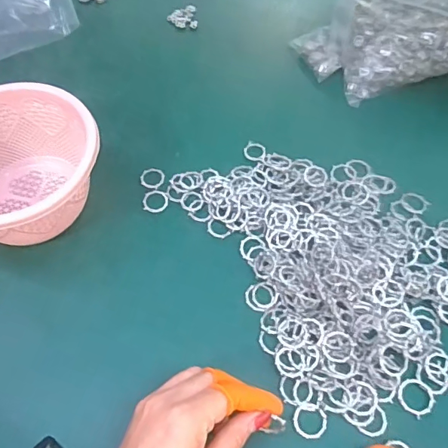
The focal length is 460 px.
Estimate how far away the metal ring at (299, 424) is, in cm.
32.8
